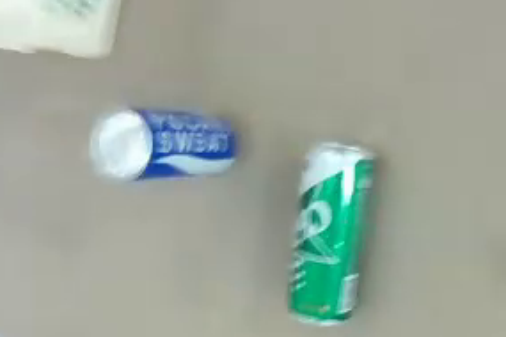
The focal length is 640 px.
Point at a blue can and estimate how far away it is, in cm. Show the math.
Position in the image: (164, 144)
Opposite edges: (164, 110), (164, 178)
Span in the image = 178 - 110 = 68 px
Physical span ≈ 4.8 cm
Distance from the camera = focal length * physical span / span in the image = 640 * 4.8 / 68 = 45.2 cm
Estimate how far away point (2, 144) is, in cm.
64.0
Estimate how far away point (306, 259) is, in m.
0.477
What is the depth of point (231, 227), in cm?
55.1
